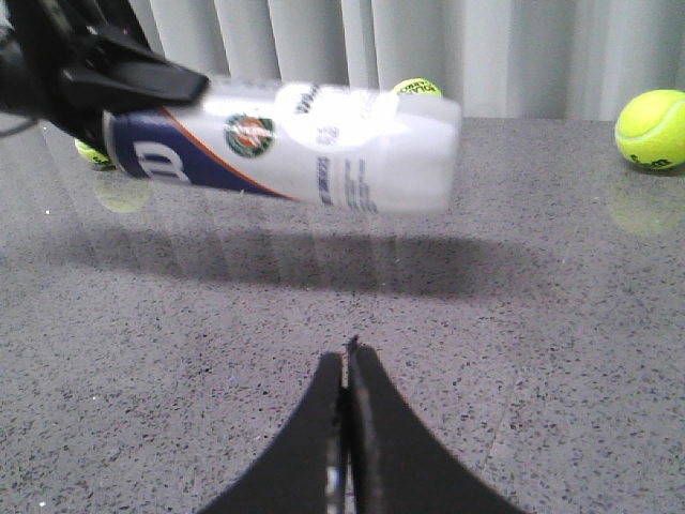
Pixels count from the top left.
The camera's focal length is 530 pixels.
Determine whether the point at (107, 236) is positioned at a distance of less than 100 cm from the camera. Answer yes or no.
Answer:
Yes
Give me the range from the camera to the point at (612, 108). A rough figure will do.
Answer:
Around 58 cm
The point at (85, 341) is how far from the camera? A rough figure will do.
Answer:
Around 35 cm
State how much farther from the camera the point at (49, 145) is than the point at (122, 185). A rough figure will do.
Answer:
Around 17 cm
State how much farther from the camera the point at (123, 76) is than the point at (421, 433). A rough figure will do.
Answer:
Around 21 cm
